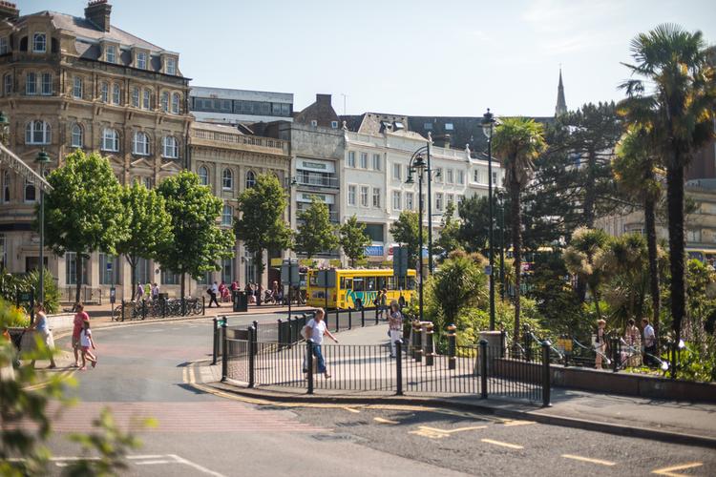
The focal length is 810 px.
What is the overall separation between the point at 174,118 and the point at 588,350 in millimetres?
45720

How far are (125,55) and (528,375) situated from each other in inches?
2015

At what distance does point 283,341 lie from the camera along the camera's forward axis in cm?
2758

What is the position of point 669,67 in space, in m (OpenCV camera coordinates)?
(8.84, -4.86, 22.89)

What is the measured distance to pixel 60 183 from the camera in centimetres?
4512

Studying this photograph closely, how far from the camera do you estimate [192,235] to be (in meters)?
51.0

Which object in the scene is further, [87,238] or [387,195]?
[387,195]

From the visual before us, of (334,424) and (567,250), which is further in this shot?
(567,250)

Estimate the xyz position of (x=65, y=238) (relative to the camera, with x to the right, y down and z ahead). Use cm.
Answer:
(-1634, 3, 4509)

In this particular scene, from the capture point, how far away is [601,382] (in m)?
17.1

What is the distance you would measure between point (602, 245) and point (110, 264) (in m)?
36.1

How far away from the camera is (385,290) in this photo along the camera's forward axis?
52594 mm

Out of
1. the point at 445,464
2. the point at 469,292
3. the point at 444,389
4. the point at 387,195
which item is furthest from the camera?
the point at 387,195

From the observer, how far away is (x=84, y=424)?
1358 centimetres

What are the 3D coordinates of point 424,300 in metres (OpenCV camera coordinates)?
(2.86, 2.65, 34.75)

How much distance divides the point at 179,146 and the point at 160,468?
55.0 metres

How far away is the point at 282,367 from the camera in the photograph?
20.1m

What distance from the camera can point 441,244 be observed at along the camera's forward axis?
71.4 meters

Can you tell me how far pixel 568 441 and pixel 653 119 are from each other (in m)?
13.5

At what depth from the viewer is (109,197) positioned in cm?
4581

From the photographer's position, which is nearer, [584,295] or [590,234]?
[590,234]

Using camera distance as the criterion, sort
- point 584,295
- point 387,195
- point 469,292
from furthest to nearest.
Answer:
1. point 387,195
2. point 584,295
3. point 469,292

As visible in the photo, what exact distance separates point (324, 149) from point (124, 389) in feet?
189
